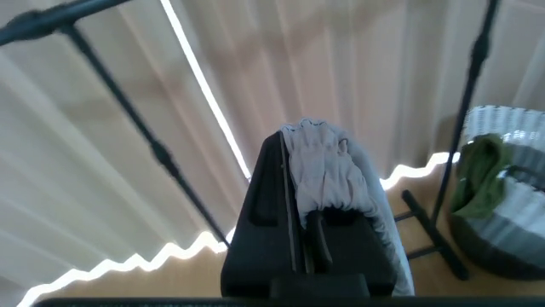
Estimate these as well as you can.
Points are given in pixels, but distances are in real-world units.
pixel (169, 125) to pixel (239, 173) straight line = 298 mm
relative depth pixel (127, 252) wrt pixel (332, 163) = 1171 mm
pixel (255, 26) depth = 690 mm
d(pixel (127, 252), pixel (255, 26)) = 1132 mm
farther object (pixel (239, 173) | pixel (169, 125)) = pixel (239, 173)
